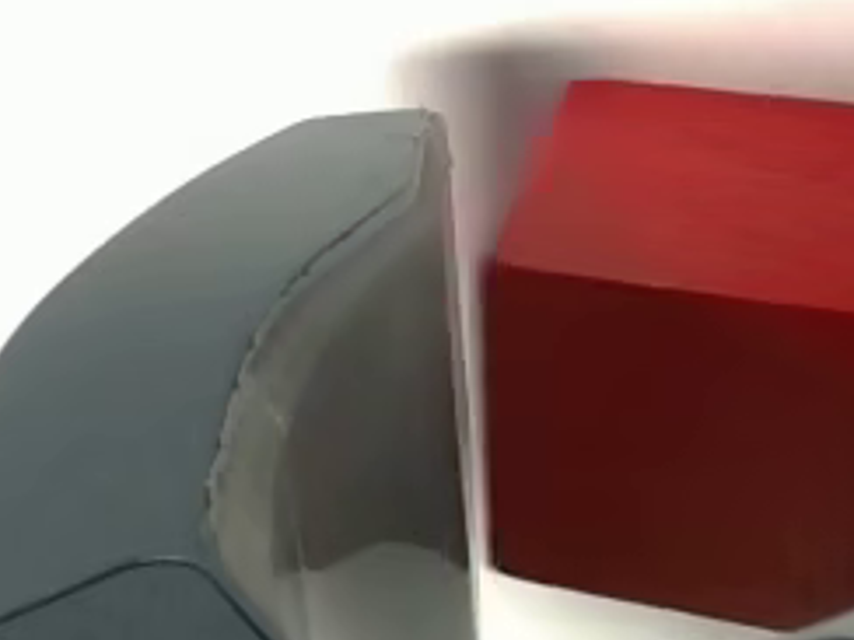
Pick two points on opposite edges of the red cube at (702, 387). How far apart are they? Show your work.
Actual size ≈ 5.4 cm
Endpoints: (679, 611), (734, 93)
Apparent size = √((734 − 679)² + (611 − 93)²) = 521 px
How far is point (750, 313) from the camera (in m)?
0.114
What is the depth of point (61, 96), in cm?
17.9
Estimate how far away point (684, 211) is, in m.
0.126
